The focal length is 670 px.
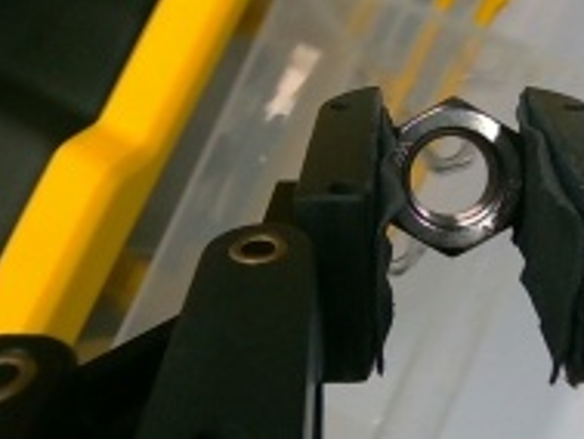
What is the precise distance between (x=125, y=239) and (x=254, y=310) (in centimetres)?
11.1

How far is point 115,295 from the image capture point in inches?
7.16

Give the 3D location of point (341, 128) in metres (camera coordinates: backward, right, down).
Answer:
(-0.101, 0.008, -0.014)

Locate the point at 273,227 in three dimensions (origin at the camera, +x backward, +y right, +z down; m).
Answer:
(-0.083, -0.002, 0.001)

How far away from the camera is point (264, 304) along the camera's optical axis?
70 mm

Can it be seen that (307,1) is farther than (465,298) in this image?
No

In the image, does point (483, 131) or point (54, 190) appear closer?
point (483, 131)

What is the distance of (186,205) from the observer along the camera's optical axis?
0.563ft

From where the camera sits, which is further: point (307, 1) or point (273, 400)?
point (307, 1)

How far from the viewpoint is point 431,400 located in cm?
43.3

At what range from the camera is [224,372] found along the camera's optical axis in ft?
0.20

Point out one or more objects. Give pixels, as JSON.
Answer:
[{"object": "clear drawer", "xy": [372, 20]}, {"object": "steel hex nut", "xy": [455, 174]}]

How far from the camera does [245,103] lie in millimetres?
175

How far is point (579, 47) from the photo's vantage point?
16.43 inches

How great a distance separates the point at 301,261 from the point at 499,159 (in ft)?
0.13

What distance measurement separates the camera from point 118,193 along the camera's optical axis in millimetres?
158

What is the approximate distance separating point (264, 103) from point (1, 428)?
0.13 metres

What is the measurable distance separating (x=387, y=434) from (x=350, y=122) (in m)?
0.38
